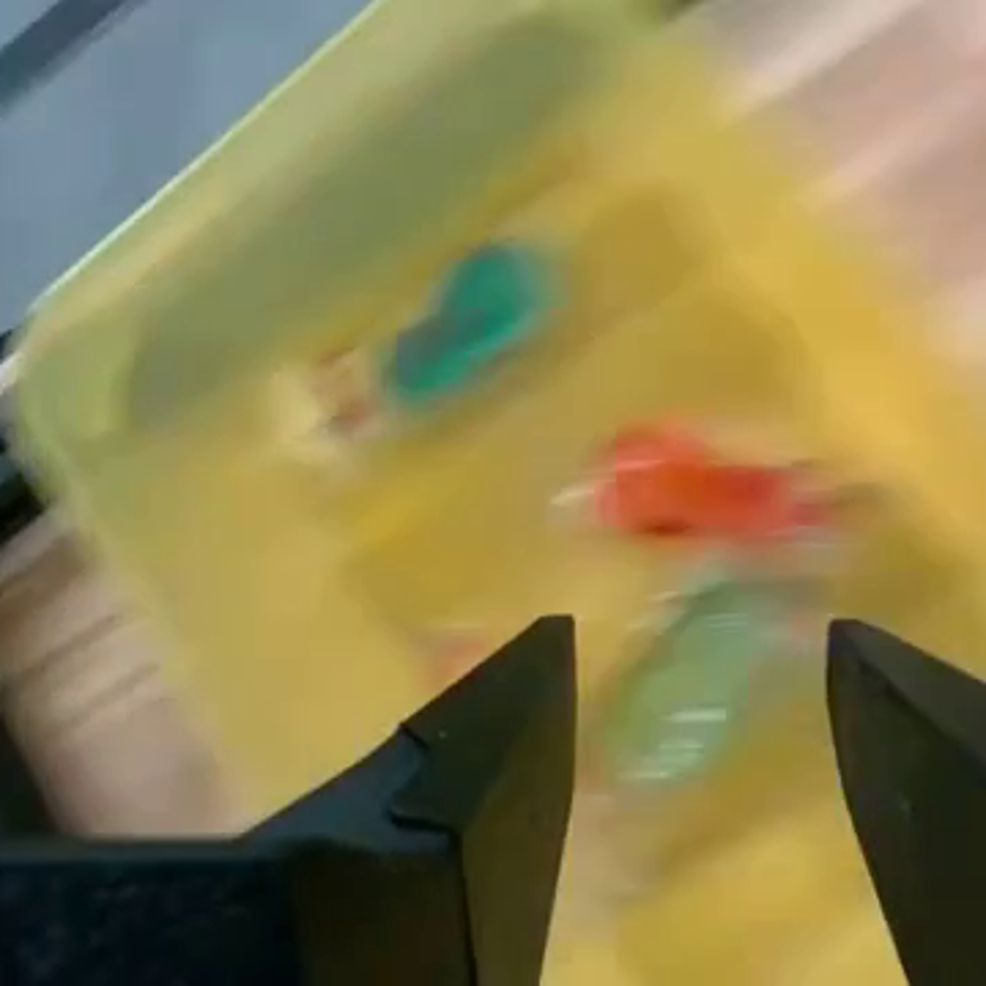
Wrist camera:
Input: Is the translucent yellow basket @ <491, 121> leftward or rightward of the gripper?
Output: left
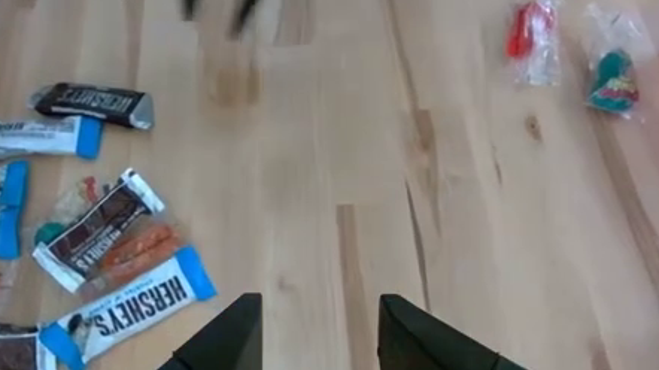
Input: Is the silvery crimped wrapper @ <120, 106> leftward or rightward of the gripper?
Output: left
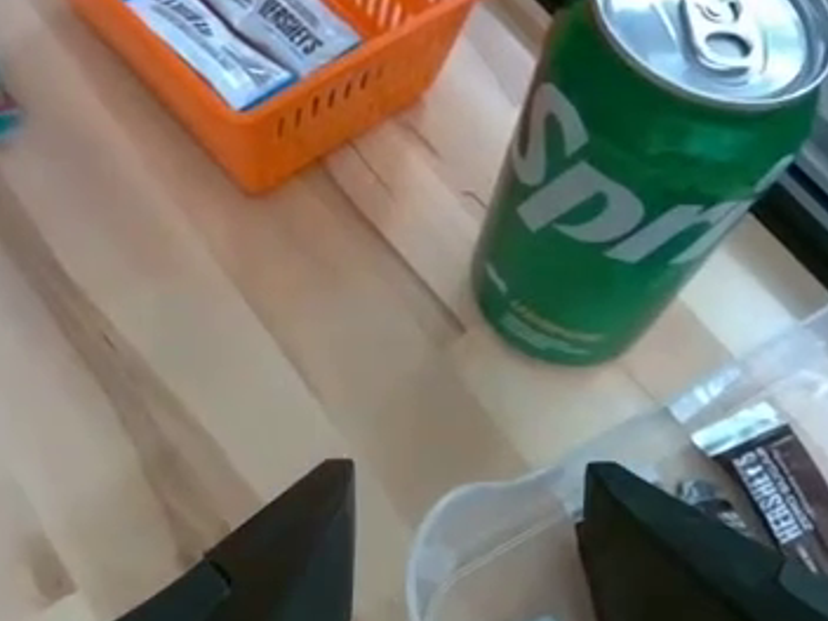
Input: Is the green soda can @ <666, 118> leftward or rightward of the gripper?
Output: right
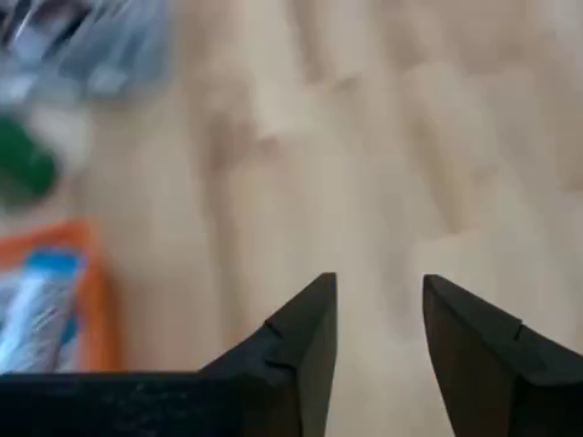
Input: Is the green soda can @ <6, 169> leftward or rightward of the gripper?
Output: left
